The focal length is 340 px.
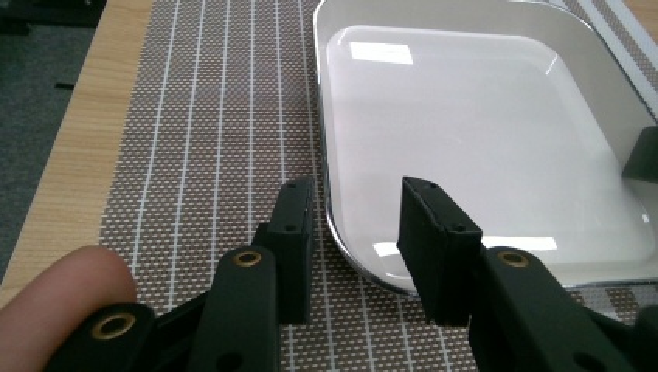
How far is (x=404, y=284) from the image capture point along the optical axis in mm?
112

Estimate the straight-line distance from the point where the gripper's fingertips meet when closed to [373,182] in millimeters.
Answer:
25

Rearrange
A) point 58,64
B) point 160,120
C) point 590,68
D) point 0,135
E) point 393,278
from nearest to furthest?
point 393,278 < point 160,120 < point 590,68 < point 0,135 < point 58,64

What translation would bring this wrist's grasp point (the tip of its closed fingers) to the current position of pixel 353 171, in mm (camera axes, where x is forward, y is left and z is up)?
(26, 0, 14)

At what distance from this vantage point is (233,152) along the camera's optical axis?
0.137 meters

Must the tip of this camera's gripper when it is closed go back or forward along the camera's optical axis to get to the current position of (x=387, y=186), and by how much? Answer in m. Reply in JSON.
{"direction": "forward", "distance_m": 0.021}

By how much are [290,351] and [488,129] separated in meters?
0.130

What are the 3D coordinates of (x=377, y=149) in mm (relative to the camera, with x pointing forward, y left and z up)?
(147, -21, 16)

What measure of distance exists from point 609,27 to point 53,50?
1.247 m

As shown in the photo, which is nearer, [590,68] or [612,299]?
[612,299]

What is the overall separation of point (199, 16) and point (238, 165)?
0.091 metres

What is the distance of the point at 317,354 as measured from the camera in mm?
107

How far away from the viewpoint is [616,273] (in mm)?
124

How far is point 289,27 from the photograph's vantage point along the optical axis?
17.6cm

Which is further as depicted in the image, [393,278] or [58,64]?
[58,64]

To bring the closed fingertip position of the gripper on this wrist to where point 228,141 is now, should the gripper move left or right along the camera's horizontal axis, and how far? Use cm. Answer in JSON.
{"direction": "left", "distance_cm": 5.1}

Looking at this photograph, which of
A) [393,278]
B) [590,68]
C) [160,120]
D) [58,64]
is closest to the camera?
[393,278]

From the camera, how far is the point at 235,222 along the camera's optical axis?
0.123 metres

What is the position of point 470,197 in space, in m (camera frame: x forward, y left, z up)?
(0.138, -0.058, -0.005)

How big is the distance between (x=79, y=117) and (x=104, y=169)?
29mm

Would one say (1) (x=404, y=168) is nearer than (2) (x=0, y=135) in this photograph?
Yes

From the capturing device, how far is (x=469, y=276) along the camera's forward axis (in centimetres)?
6.9

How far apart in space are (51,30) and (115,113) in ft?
3.922

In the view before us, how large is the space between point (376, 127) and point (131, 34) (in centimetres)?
12.4

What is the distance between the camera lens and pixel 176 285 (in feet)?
0.364

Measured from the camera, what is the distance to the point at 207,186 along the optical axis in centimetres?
12.8

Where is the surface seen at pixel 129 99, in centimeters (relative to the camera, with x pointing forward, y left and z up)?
(14.2, 8.5, 3.7)
